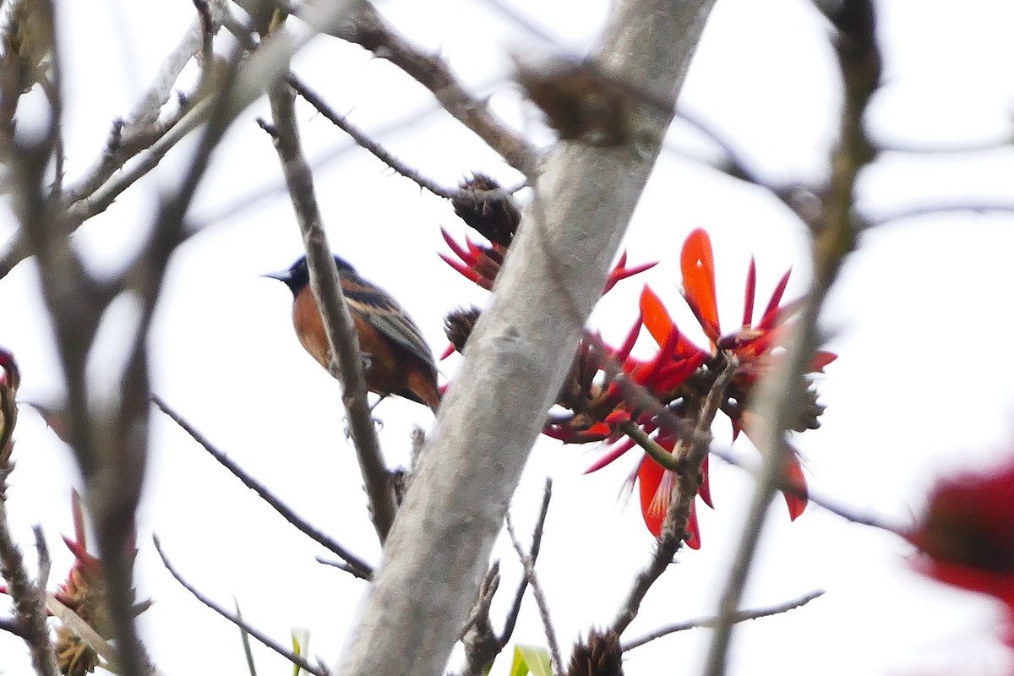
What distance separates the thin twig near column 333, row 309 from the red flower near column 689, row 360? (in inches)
7 in
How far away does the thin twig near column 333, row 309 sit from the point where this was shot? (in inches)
35 in
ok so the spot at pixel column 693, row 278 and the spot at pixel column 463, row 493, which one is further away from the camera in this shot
The spot at pixel column 693, row 278
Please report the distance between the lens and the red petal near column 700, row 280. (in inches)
36 in
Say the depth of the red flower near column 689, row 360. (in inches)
34 in
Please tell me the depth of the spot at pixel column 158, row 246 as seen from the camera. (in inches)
19 in
